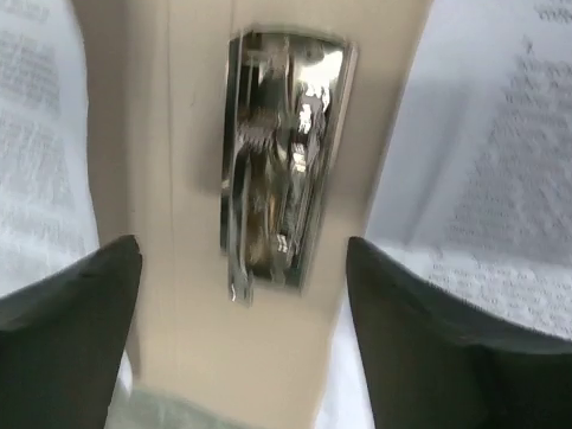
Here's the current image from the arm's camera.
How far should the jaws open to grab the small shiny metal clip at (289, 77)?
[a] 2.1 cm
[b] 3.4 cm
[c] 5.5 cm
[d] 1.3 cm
[b]

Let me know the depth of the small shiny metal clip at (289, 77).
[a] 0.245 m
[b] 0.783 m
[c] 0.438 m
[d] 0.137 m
[d]

